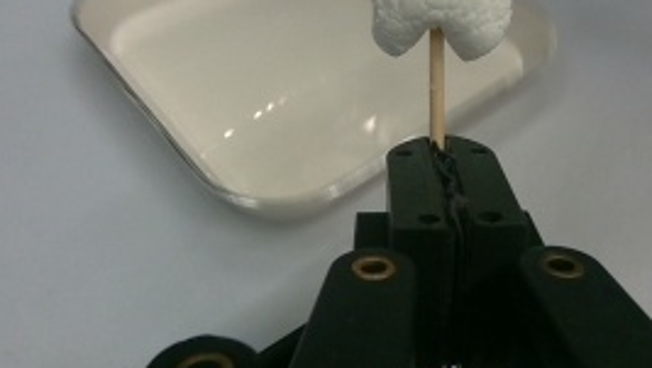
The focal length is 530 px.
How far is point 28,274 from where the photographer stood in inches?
6.51

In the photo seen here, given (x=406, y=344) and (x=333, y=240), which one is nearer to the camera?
(x=406, y=344)

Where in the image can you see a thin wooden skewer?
[435,103]

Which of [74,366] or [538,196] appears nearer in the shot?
[74,366]

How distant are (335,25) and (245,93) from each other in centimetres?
5.6

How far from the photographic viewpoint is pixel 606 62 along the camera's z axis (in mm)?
216

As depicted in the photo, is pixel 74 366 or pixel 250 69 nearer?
pixel 74 366

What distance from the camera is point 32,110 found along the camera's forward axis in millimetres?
209

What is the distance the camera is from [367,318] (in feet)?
0.21

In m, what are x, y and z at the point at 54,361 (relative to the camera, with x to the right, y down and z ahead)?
(-0.070, 0.046, 0.148)

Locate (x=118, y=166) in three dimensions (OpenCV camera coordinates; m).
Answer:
(-0.070, -0.006, 0.190)

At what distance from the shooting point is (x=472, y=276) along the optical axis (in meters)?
0.08

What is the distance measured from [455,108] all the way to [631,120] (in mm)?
72

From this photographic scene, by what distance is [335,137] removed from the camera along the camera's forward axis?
0.19 meters

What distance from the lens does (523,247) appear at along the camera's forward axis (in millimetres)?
76

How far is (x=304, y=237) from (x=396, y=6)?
0.08m

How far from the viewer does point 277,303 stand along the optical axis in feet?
0.51

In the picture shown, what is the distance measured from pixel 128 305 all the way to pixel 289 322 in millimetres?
46
